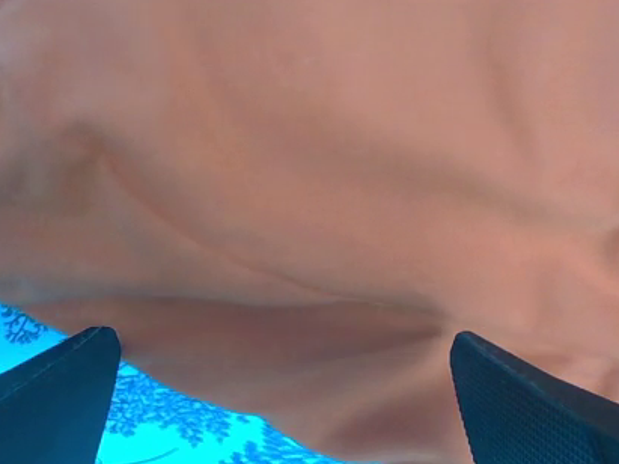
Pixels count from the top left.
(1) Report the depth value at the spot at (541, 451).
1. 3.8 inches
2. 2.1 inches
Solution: 1. 3.8 inches
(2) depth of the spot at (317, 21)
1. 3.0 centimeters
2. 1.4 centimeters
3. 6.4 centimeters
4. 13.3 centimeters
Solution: 4. 13.3 centimeters
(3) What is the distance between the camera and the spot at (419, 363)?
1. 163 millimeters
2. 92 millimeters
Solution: 1. 163 millimeters
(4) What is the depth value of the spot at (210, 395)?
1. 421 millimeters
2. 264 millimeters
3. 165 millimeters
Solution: 3. 165 millimeters
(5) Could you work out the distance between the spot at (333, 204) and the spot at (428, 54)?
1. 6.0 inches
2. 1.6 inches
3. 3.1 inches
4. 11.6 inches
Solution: 2. 1.6 inches
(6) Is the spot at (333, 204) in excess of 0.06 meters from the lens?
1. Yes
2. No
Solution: 1. Yes
